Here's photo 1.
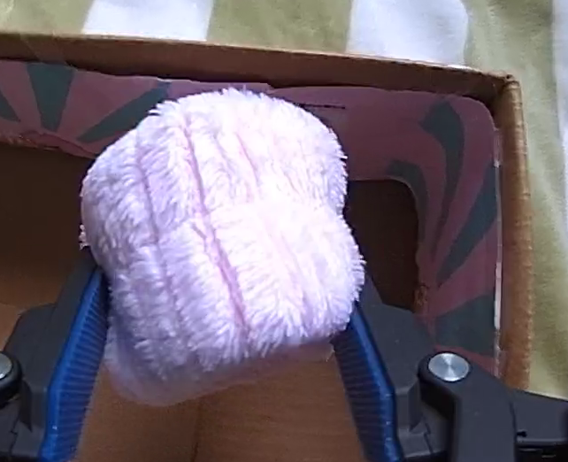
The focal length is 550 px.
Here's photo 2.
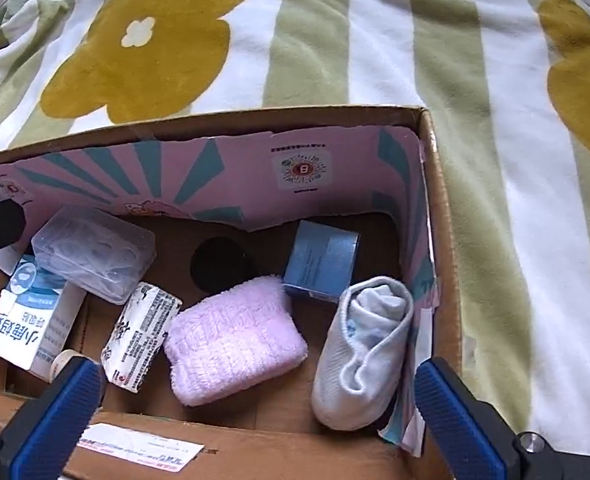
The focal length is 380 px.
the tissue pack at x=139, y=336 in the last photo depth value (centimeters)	19.2
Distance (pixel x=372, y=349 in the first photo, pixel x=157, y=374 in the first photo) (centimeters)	4.0
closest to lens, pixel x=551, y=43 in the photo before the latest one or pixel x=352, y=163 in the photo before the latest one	pixel x=352, y=163 in the photo before the latest one
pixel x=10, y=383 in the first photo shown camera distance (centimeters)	7.3
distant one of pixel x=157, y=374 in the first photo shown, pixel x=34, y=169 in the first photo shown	pixel x=34, y=169 in the first photo shown
